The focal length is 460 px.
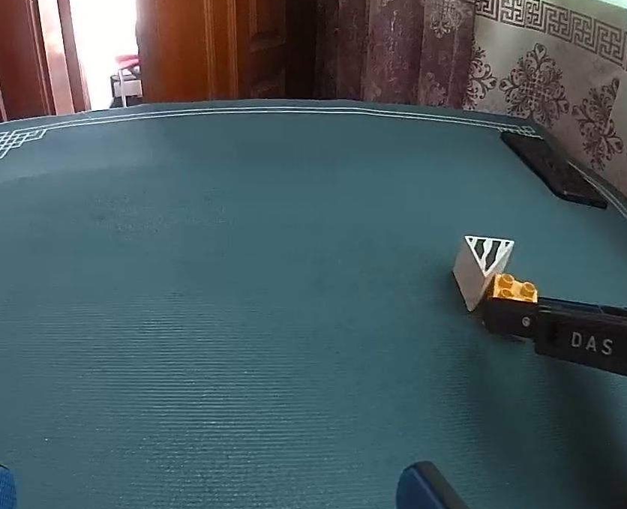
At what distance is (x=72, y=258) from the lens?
0.907 ft

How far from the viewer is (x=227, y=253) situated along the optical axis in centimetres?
29.4

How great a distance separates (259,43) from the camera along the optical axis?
82.0cm

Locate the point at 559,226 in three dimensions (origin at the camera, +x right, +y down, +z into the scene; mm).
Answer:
(233, -35, 390)

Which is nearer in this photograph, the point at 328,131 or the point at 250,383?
the point at 250,383

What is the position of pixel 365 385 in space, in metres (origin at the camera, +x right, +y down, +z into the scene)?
(0.027, 0.064, 0.223)

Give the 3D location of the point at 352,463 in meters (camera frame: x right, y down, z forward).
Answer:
(0.020, 0.089, 0.186)

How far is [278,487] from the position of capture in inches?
6.79

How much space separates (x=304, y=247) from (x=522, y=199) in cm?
24.7

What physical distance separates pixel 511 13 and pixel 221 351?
59.3 centimetres

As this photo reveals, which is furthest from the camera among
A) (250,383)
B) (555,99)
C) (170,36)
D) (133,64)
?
(133,64)

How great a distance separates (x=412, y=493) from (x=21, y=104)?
131.9 cm

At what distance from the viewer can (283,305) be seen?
0.262 meters

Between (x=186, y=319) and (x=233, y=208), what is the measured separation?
0.120m

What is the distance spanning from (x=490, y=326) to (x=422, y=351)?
46 mm

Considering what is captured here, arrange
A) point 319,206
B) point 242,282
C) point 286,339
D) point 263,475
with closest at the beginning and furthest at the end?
point 263,475
point 286,339
point 242,282
point 319,206

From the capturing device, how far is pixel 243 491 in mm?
169

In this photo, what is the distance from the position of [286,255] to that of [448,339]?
115 mm

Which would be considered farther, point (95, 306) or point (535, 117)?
point (535, 117)

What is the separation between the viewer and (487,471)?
18.9cm

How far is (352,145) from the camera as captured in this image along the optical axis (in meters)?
0.460

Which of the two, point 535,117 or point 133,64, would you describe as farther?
point 133,64

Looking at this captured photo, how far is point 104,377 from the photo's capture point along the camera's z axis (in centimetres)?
20.5
